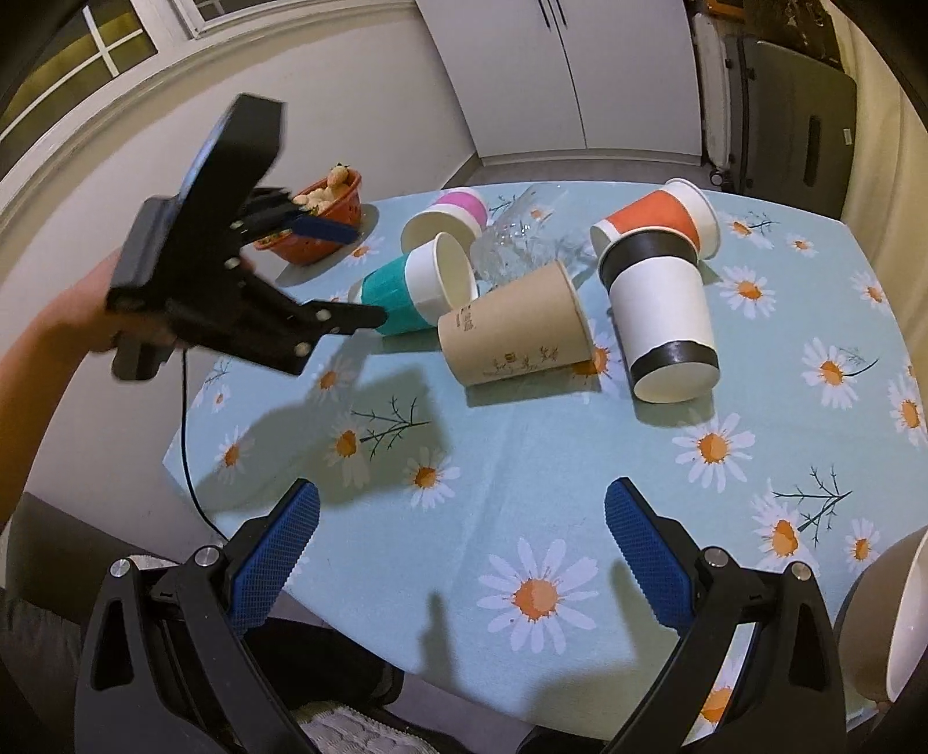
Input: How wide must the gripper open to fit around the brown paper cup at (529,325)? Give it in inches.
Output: 2.2 in
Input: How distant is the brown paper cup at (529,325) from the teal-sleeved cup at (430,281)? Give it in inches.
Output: 3.3 in
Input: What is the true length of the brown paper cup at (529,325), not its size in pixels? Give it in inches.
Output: 3.4 in
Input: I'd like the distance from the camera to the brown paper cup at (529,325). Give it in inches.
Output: 7.8 in
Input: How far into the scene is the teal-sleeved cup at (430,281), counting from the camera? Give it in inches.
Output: 9.5 in
